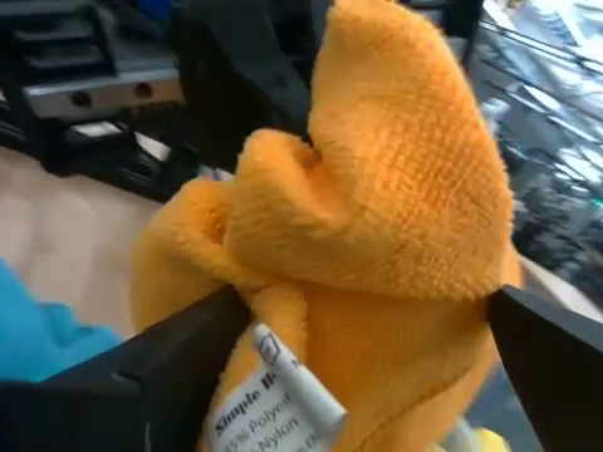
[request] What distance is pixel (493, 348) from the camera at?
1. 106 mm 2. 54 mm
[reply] 1
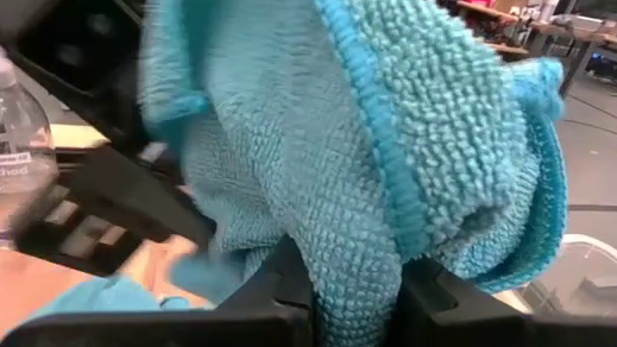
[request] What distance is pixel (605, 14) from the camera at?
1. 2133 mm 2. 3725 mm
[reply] 2
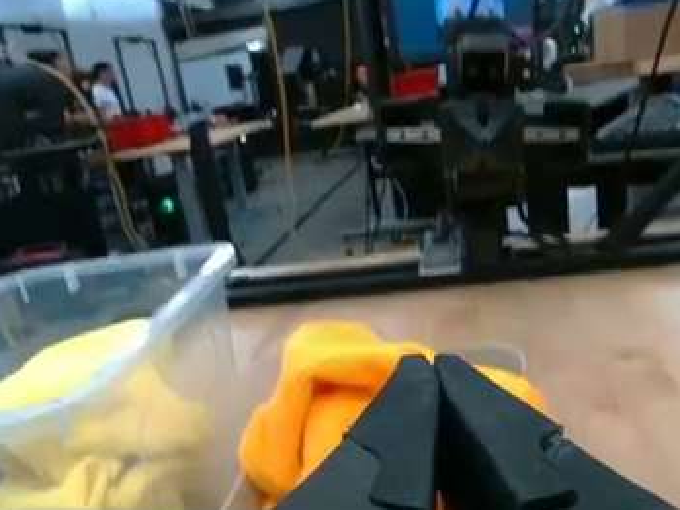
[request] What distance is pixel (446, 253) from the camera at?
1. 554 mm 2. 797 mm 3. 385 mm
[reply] 2
